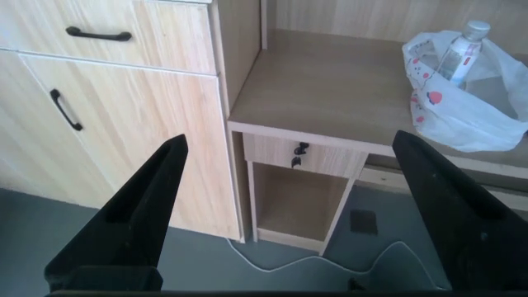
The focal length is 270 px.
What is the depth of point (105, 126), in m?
0.643
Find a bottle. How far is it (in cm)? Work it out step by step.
Pixel: (459, 58)
Opposite edges: (452, 42), (477, 57)
Size in the image = sqrt((477 - 452)^2 + (57 - 42)^2) = 29 px
Actual size: about 5.0 cm
Distance = focal length * actual size / size in the image = 270 * 5.0 / 29 = 46.6 cm
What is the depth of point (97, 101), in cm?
58.5
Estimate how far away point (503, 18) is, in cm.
67.5
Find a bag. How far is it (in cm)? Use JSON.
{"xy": [473, 119], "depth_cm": 47.5}
